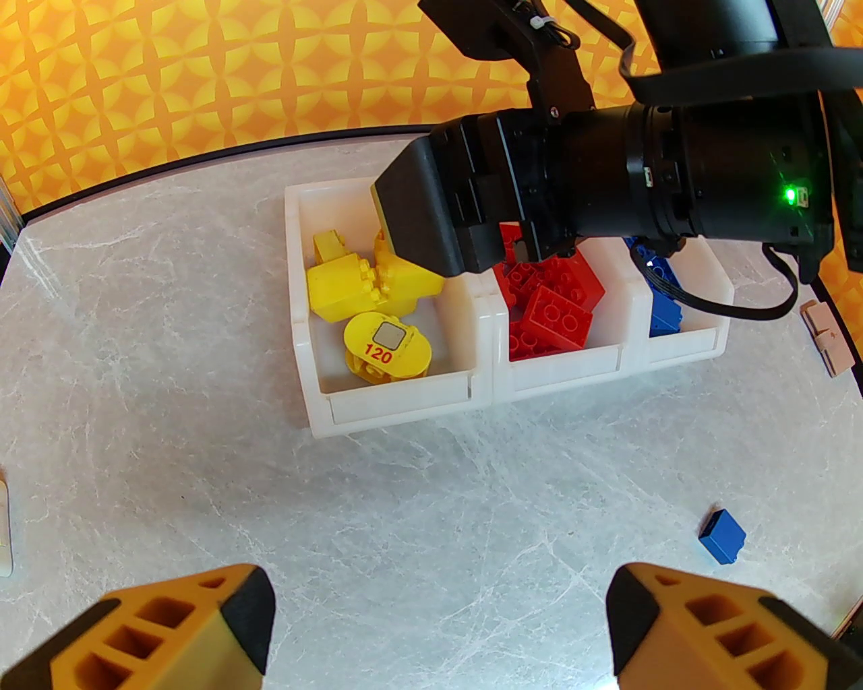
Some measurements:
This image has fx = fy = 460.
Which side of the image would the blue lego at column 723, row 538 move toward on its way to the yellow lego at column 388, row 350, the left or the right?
left
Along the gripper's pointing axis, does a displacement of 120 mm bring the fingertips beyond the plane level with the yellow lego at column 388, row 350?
nope
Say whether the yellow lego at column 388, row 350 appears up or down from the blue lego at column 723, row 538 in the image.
up
